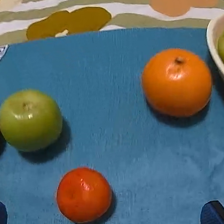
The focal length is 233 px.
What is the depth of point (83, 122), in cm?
21.0
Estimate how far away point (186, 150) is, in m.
0.181
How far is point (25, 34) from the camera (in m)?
0.624
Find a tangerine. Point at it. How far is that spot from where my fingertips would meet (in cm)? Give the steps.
Where the fingertips would meet: at (104, 201), depth ≈ 12.9 cm
Tangerine: at (85, 195), depth ≈ 14.5 cm
Ahead = object depth − fingertip depth = 14.5 − 12.9 = 1.6 cm
Right of the fingertips ≈ -1.2 cm
Down from the fingertips ≈ 0.0 cm
Straight-line distance = √(ahead² + right² + down²) = √(1.6² + (-1.2)² + 0.0²) = 2.0 cm
